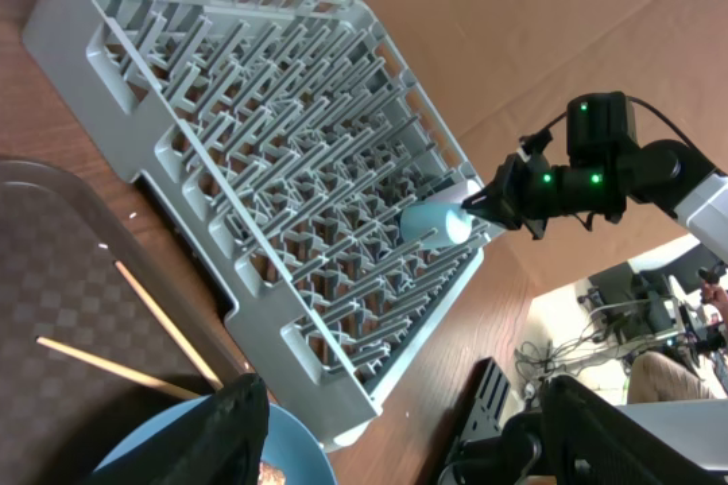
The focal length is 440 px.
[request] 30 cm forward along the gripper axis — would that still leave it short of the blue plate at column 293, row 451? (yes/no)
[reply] no
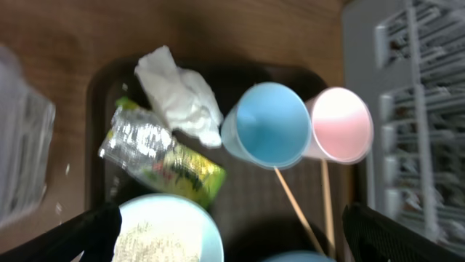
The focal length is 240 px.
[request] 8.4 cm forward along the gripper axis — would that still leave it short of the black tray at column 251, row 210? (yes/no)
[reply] yes
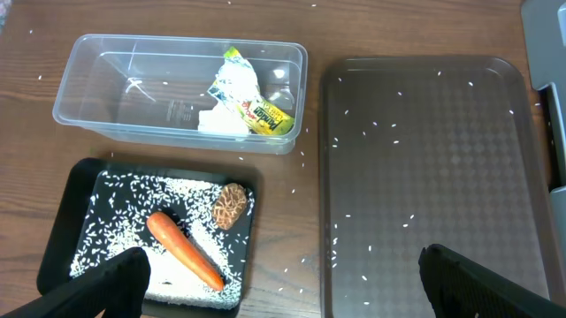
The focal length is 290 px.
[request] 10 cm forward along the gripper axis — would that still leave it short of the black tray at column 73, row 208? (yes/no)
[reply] yes
